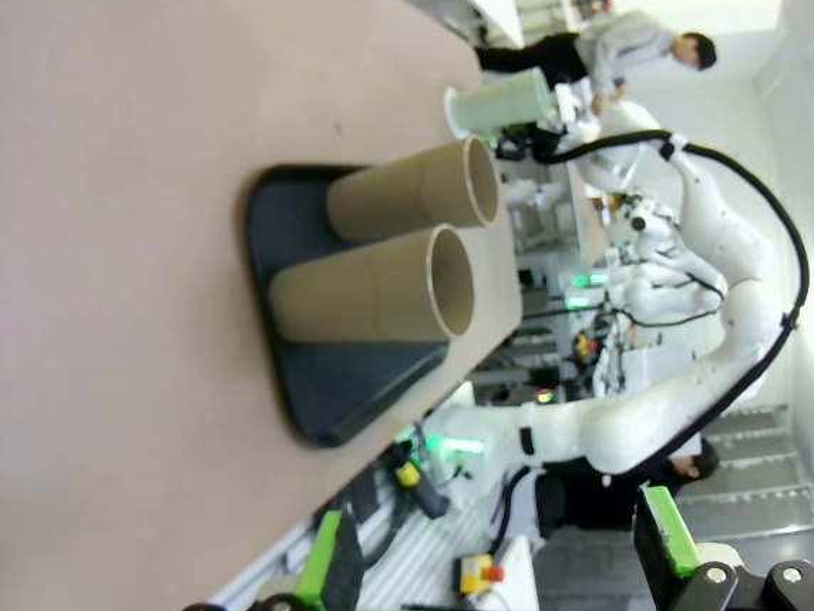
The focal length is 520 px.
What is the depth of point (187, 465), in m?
0.33
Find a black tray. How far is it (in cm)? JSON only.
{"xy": [336, 385], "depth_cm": 49.5}
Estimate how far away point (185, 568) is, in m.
0.30
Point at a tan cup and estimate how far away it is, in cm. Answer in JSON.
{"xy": [447, 183], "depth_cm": 43.5}
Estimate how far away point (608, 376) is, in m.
2.50
